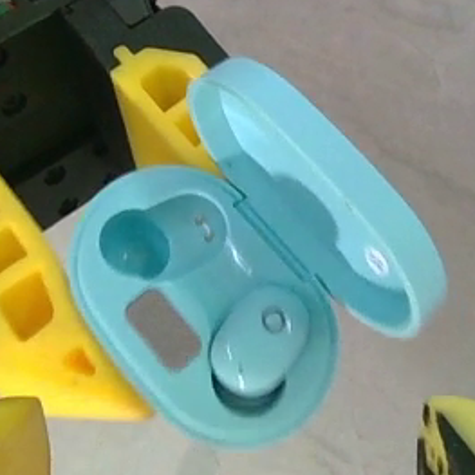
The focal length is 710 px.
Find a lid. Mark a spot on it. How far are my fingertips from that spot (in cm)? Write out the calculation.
Where the fingertips would meet: pixel (232, 434), depth ≈ 9.3 cm
Lid: pixel (248, 100), depth ≈ 11.9 cm
Forward = object depth - fingertip depth = 11.9 - 9.3 = 2.6 cm
Right of the fingertips ≈ 0.3 cm
Down from the fingertips ≈ -4.6 cm
Straight-line distance = √(forward² + right² + down²) = √(2.6² + 0.3² + (-4.6)²) = 5.3 cm
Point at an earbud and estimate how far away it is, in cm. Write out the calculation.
Position in the image: (262, 335)
Edge pixels: (228, 391), (290, 293)
Span in the image = √((290 - 228)² + (391 - 293)²) = 116 px
Physical span ≈ 2.1 cm
Depth = focal length · physical span / span in the image = 710 · 2.1 / 116 = 12.9 cm
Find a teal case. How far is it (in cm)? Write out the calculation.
Position in the image: (304, 223)
Edge pixels: (154, 168), (334, 362)
Span in the image = √((334 - 154)² + (362 - 168)²) = 265 px
Physical span ≈ 5.2 cm
Depth = focal length · physical span / span in the image = 710 · 5.2 / 265 = 13.9 cm
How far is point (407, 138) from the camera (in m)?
0.476
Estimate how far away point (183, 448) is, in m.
0.383
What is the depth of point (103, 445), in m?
0.389
